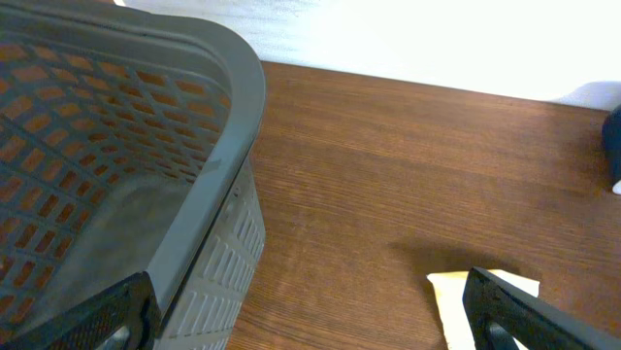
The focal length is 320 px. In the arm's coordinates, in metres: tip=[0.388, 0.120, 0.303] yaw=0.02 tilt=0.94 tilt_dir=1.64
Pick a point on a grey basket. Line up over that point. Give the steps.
Grey basket: at (132, 86)
Spot straight below the gripper: (329, 326)
Offset right in the picture ~ -0.160 m
Offset up in the picture ~ 0.179 m
Picture right, in the arm's axes = (cos(yaw), sin(yaw)) = (cos(0.02), sin(0.02)) = (1.000, 0.020)
Picture up, in the arm's axes = (-sin(yaw), cos(yaw)) = (-0.020, 1.000)
Move = offset right * picture right + offset up * picture up = -0.160 * (1.000, 0.020) + 0.179 * (-0.020, 1.000) = (-0.164, 0.176) m
New position = tip + move = (0.388, 0.120) + (-0.164, 0.176) = (0.224, 0.296) m
Length of the move = sqrt((-0.164)**2 + 0.176**2) = 0.241 m
Lined up already (within 0.02 m)? 0.241 >= 0.02, so no
